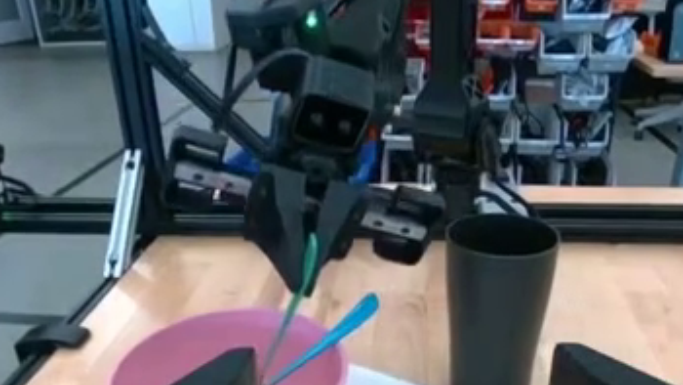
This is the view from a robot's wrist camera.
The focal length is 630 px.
A hand reaching in from which edge of the photo is less likely to knock the pink bowl located at [162, 354], left or right? -> Right
Does the pink bowl located at [162, 354] appear somewhere other than right of the photo's centre? -> Yes
